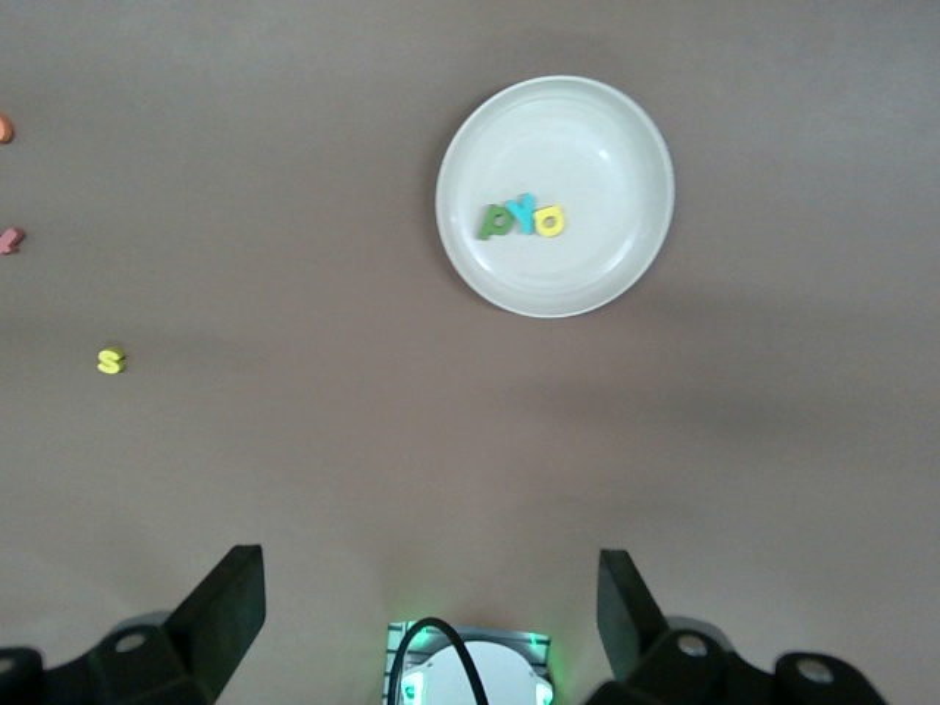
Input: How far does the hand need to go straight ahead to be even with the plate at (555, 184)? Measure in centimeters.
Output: The gripper's remaining advance to be level with the plate at (555, 184) is 34.6cm.
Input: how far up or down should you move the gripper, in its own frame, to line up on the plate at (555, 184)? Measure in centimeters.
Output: In the tool frame, the vertical correction needed to align with the plate at (555, 184) is 16.8cm up.
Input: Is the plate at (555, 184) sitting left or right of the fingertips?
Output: For alignment with the plate at (555, 184), the direction of travel is right.
